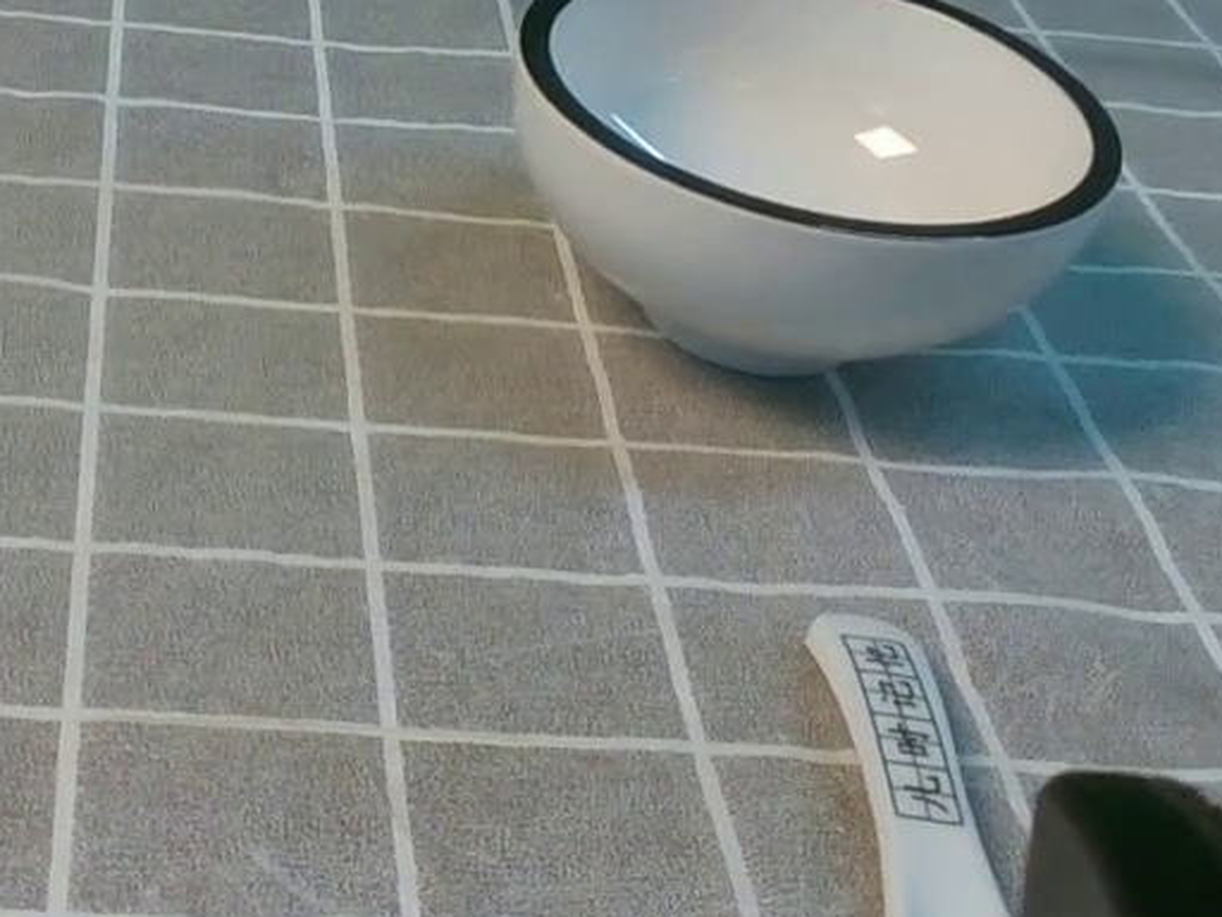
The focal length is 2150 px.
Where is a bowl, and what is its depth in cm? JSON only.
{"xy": [819, 158], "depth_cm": 44.6}
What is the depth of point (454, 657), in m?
0.341
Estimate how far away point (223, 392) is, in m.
0.393
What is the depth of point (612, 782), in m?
0.323
